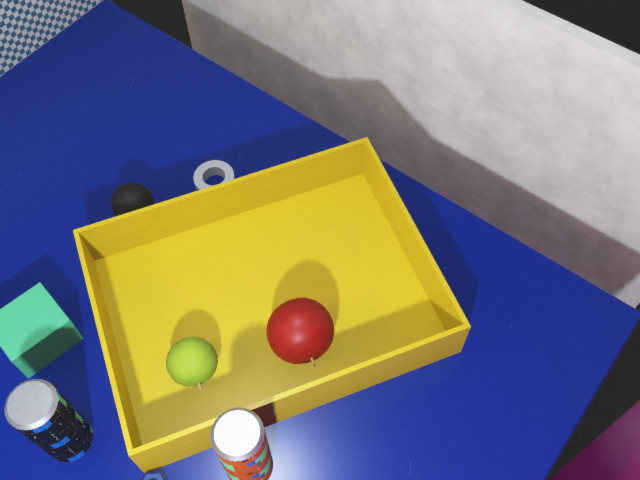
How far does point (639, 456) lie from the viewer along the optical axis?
83.7 centimetres

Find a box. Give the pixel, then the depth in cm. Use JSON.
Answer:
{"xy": [35, 330], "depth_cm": 83.8}

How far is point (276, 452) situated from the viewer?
32.14 inches

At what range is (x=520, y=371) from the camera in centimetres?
86.3

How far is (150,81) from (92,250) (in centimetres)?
32.7

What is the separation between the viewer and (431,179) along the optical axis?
1303 mm

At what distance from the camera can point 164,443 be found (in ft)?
2.462

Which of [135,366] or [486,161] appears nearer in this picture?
[135,366]

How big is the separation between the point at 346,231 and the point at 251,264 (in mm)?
137

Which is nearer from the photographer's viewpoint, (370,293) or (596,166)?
(370,293)

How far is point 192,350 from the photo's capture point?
816mm

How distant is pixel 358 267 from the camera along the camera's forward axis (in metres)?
0.938

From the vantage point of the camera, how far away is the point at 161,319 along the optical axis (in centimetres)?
90.2

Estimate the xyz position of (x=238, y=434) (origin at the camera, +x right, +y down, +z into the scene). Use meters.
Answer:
(-0.079, 0.190, 0.693)

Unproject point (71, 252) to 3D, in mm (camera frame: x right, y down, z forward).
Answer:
(-335, 17, 958)

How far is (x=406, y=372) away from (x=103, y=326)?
0.364 meters

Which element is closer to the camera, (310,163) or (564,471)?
(310,163)

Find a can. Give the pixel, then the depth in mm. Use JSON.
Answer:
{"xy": [48, 420], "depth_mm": 708}

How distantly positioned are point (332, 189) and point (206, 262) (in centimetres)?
20.5
